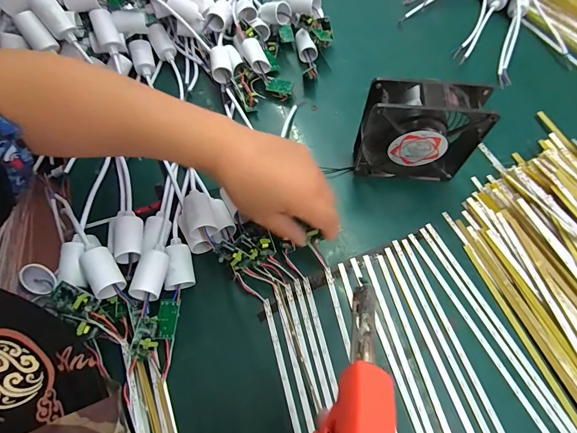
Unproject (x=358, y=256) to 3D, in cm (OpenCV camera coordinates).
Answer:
(7.8, 4.4, 37.7)

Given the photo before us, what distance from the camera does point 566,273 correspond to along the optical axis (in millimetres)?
342

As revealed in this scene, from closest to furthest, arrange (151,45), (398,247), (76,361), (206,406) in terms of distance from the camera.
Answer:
(76,361) < (206,406) < (398,247) < (151,45)

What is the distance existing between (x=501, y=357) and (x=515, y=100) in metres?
0.352

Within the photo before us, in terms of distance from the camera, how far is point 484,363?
1.088 ft

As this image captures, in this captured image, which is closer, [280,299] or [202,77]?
[280,299]

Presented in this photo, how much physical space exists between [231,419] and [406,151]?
1.062ft

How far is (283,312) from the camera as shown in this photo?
35.0 centimetres

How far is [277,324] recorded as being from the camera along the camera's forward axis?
13.58 inches

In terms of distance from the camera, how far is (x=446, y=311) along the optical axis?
35.2 centimetres

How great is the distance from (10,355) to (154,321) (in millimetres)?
108

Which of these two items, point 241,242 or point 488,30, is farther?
point 488,30

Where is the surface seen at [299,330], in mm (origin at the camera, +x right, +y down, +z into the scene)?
(11, 116, 344)

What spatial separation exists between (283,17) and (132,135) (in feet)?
1.056

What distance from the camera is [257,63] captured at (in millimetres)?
465

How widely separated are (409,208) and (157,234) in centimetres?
28.6

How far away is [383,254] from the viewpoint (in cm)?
37.9

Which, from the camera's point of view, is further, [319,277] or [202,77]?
[202,77]

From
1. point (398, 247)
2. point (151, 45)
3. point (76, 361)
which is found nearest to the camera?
point (76, 361)

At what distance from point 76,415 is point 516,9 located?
0.752 metres

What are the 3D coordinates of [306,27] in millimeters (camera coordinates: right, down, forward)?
(26, -279, 501)

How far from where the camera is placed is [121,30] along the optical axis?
47.2 cm

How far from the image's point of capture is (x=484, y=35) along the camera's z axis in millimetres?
537
